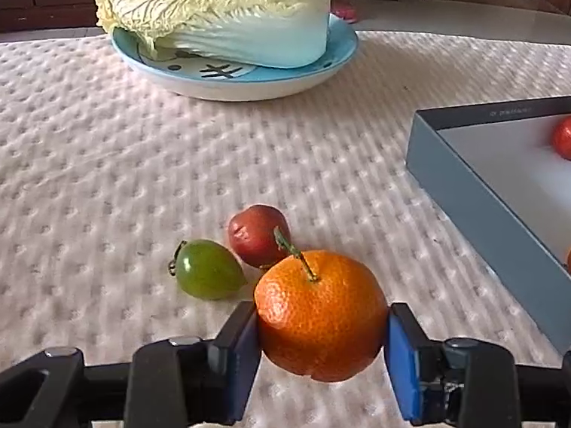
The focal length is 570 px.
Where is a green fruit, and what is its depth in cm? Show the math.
Position in the image: (206, 271)
Edge pixels: (175, 254), (241, 287)
Size in pixels = √((241 − 175)² + (287 − 254)²) = 74 px
Physical size ≈ 3.4 cm
Depth = focal length × physical size / size in pixels = 570 × 3.4 / 74 = 26.2 cm
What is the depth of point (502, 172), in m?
0.365
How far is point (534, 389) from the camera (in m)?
0.091
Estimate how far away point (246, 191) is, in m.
0.328
